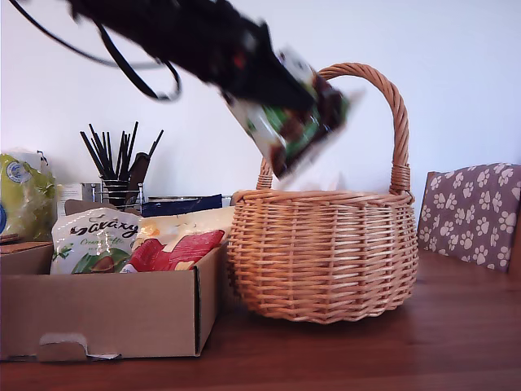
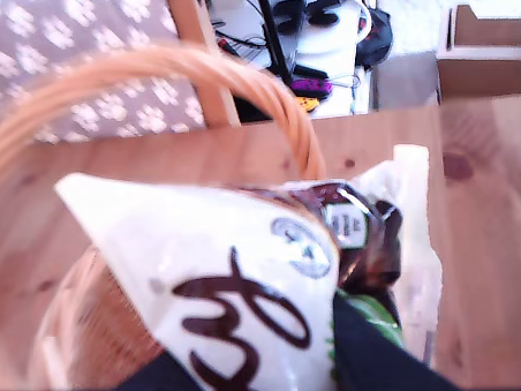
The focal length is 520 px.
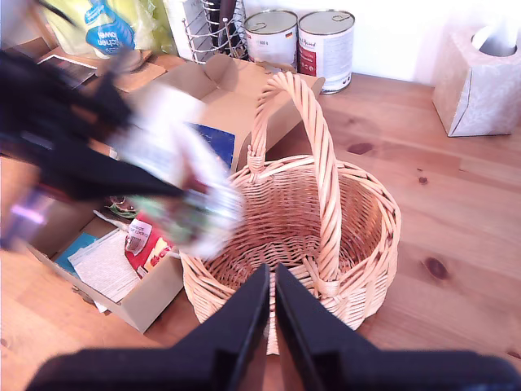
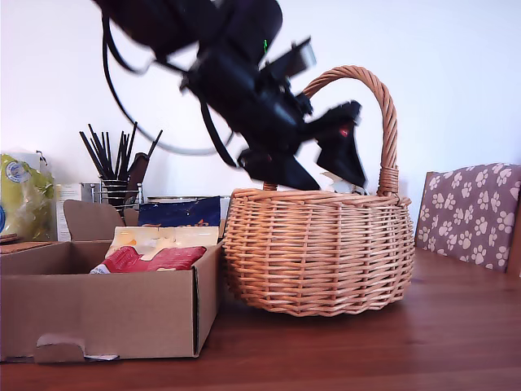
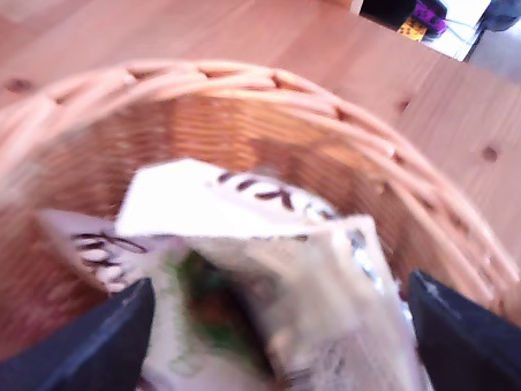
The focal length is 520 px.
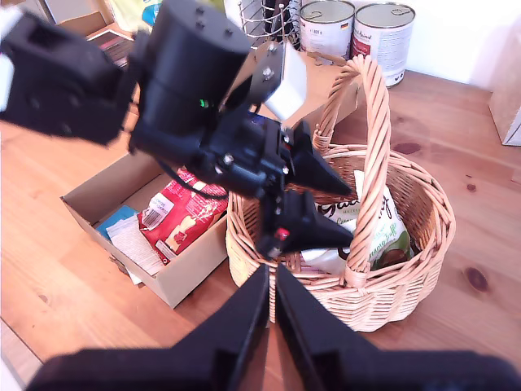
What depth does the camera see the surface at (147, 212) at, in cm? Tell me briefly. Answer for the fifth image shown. The camera depth at the surface at (147, 212) is 17.0 cm.
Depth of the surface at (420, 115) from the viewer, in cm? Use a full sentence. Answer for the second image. The distance from the camera to the surface at (420, 115) is 49.5 cm.
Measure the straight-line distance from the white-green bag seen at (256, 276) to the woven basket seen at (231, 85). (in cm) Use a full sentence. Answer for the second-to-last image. The real-world distance between the white-green bag seen at (256, 276) and the woven basket seen at (231, 85) is approximately 6.7 cm.
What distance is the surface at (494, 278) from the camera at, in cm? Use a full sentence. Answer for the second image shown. The surface at (494, 278) has a depth from the camera of 36.3 cm.
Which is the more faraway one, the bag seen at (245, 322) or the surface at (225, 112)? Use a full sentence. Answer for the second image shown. When the bag seen at (245, 322) and the surface at (225, 112) are compared by camera distance, the farther is the surface at (225, 112).
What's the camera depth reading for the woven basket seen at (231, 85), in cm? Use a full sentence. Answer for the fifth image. The woven basket seen at (231, 85) sits 18.1 cm from the camera.
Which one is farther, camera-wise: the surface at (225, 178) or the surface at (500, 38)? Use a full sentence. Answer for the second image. Ranking the surface at (225, 178) and the surface at (500, 38) by depth, the farther comes out as the surface at (500, 38).
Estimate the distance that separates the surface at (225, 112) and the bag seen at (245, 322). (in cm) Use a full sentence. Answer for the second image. The distance of the surface at (225, 112) from the bag seen at (245, 322) is about 50.4 cm.
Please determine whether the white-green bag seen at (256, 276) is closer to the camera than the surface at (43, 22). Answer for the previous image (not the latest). Yes.
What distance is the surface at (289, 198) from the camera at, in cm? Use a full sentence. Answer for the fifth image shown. The surface at (289, 198) has a depth from the camera of 16.5 cm.
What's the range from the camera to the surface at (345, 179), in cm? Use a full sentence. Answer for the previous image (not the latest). Measured from the camera, the surface at (345, 179) is 19.2 cm away.
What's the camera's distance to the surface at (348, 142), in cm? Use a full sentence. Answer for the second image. The image puts the surface at (348, 142) at a depth of 49.7 cm.
